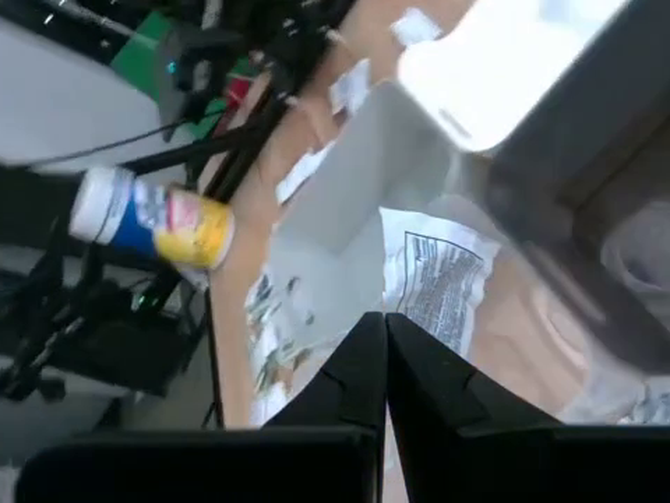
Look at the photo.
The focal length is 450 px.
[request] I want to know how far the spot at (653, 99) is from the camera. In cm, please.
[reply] roughly 24.6 cm
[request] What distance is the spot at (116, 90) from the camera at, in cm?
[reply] roughly 318.6 cm
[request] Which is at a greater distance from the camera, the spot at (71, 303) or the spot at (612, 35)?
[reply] the spot at (71, 303)
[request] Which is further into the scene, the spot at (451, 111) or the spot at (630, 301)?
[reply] the spot at (451, 111)
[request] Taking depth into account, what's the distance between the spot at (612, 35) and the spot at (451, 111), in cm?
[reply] roughly 11.8 cm
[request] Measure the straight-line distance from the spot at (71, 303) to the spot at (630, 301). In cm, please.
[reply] roughly 85.0 cm
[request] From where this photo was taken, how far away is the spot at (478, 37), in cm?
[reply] roughly 33.3 cm
